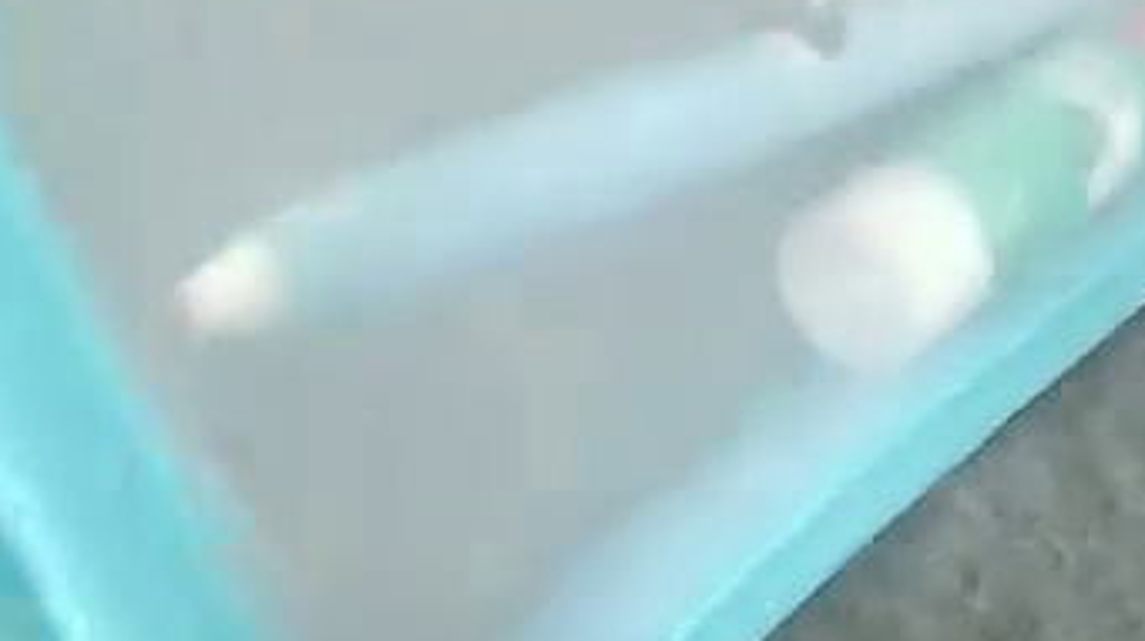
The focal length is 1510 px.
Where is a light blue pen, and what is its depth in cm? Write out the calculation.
Pixel: (908, 21)
Opposite edges: (629, 76), (677, 191)
Size in pixels = sqrt((677 - 629)^2 + (191 - 76)^2) = 125 px
True size ≈ 1.5 cm
Distance from the camera = focal length * true size / size in pixels = 1510 * 1.5 / 125 = 18.1 cm
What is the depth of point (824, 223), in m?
0.183
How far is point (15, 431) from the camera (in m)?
0.084
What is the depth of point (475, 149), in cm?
17.3
